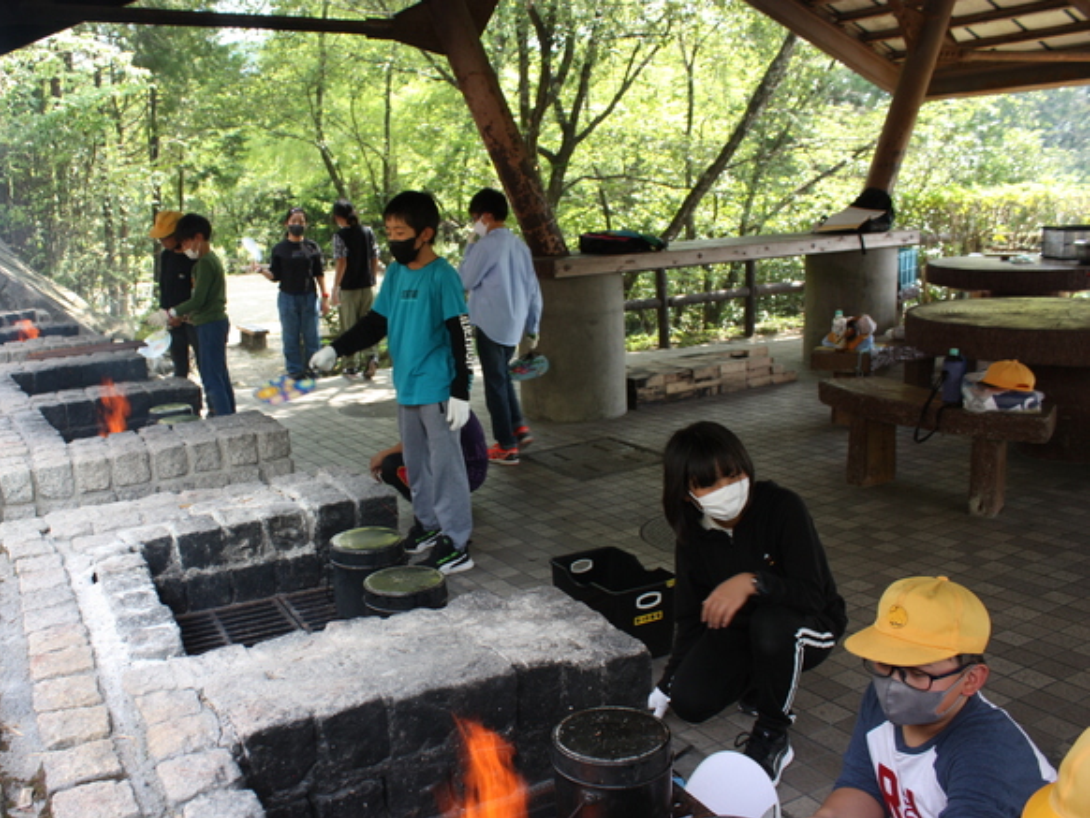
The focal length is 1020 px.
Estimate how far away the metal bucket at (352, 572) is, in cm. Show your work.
Edge pixels: (365, 526), (365, 616)
True span ≈ 35.0 cm
Apparent span = 616 − 526 = 90 px
Depth = focal length × true span / apparent span = 1020 × 35.0 / 90 = 396.7 cm
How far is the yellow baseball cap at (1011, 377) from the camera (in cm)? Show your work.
Edge pixels: (982, 377), (1035, 380)
True span ≈ 31.0 cm
Apparent span = √((1035 − 982)² + (380 − 377)²) = 53 px
Depth = focal length × true span / apparent span = 1020 × 31.0 / 53 = 596.6 cm
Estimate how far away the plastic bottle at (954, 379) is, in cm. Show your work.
Edge pixels: (957, 348), (949, 405)
True span ≈ 34.2 cm
Apparent span = √((957 − 949)² + (405 − 348)²) = 58 px
Depth = focal length × true span / apparent span = 1020 × 34.2 / 58 = 601.4 cm
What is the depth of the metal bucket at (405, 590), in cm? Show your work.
Edge pixels: (363, 595), (446, 583)
True span ≈ 29.1 cm
Apparent span = √((446 − 363)² + (595 − 583)²) = 84 px
Depth = focal length × true span / apparent span = 1020 × 29.1 / 84 = 353.4 cm
